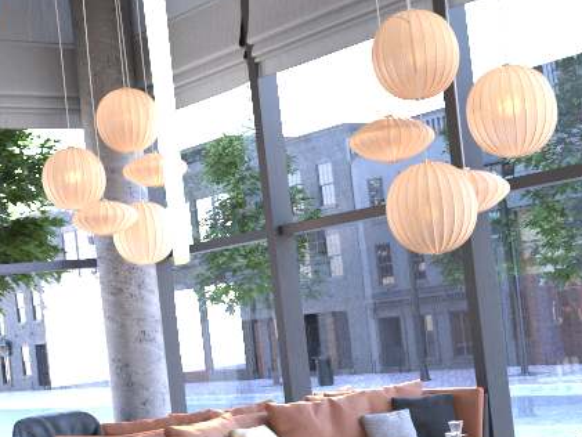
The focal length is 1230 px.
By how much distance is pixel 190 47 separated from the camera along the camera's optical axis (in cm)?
1028

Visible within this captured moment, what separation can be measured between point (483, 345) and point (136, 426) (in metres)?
2.25

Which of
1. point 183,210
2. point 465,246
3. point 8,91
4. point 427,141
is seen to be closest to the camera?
point 183,210

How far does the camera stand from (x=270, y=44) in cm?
942

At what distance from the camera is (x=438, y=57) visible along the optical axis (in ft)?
20.8

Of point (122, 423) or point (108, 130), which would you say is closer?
point (122, 423)

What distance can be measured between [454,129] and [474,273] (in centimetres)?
94

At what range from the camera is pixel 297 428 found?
749 cm

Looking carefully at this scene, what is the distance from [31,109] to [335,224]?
3.24 metres

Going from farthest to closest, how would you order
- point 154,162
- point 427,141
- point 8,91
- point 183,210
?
1. point 8,91
2. point 154,162
3. point 427,141
4. point 183,210

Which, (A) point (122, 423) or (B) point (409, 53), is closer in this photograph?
(B) point (409, 53)

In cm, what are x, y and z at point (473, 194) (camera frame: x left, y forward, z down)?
(-93, 621, -12)

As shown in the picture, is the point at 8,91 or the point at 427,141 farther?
the point at 8,91

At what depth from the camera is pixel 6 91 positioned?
10544 mm

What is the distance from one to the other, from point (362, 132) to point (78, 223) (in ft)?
9.68

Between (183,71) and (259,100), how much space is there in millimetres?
1045

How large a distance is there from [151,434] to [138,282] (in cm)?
353

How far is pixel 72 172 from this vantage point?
9112 mm

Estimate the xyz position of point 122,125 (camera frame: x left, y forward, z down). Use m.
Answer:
(1.22, 9.03, -0.68)

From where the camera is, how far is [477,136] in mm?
6304

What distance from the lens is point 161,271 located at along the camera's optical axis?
11.0 metres

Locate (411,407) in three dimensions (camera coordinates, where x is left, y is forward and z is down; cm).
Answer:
(-77, 778, 121)

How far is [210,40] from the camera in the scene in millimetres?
10034
